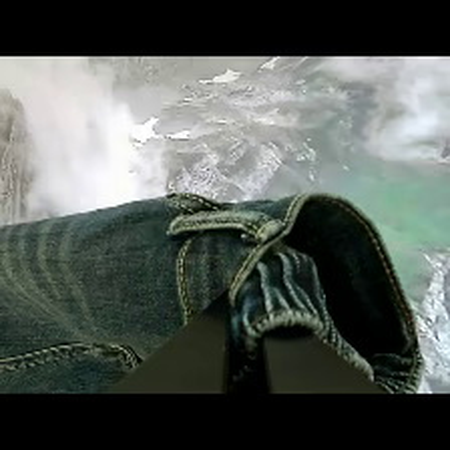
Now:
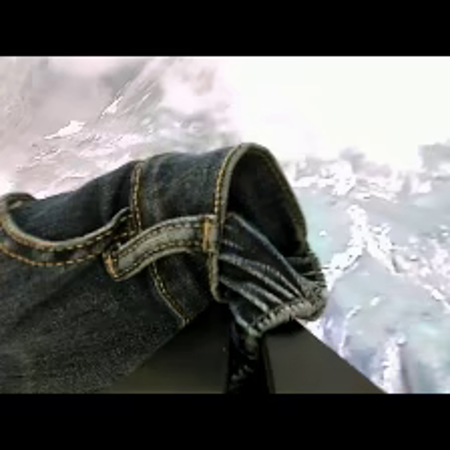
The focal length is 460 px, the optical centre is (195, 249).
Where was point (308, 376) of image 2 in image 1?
on the gripper
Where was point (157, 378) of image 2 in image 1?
on the gripper
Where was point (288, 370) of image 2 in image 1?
on the gripper
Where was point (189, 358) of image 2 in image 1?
on the gripper
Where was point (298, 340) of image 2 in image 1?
on the gripper
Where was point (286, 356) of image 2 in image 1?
on the gripper
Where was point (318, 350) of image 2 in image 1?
on the gripper
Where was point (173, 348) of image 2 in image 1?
on the gripper
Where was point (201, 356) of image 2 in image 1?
on the gripper
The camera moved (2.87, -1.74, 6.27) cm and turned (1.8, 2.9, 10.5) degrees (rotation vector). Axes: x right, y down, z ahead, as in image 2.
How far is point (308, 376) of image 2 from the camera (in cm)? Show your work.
Same point in image 1: it moves with the camera, so can't triangulate
Estimated depth ≈ 10.4 cm
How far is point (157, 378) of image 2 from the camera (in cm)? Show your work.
Same point in image 1: it moves with the camera, so can't triangulate
Estimated depth ≈ 10.3 cm
